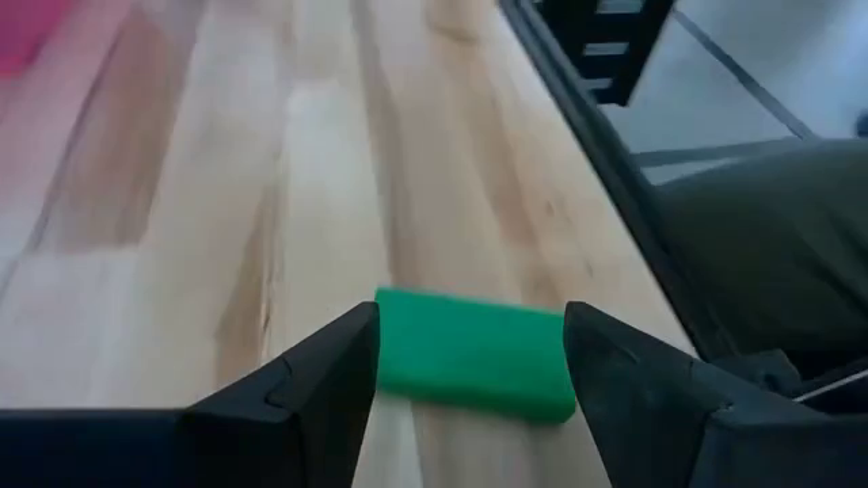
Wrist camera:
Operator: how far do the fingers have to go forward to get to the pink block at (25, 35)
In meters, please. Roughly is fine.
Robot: Roughly 0.15 meters ahead of the tips.
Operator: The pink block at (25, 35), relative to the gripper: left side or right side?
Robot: For the pink block at (25, 35), it's left.
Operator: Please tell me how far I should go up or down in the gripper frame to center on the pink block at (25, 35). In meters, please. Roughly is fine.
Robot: Move 0.08 meters up.
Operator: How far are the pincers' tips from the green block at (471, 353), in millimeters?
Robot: My estimate: 23 millimeters.
